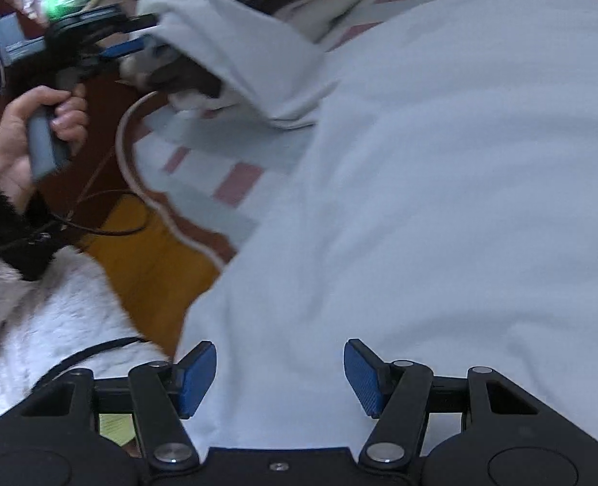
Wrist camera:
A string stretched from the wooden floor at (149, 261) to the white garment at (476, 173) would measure 41.7 cm.
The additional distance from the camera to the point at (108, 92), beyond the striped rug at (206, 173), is 17.9 cm.
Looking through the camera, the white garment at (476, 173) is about 21.1 cm away.
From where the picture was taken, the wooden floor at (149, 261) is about 46.7 cm away.
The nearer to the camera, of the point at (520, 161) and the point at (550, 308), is the point at (550, 308).
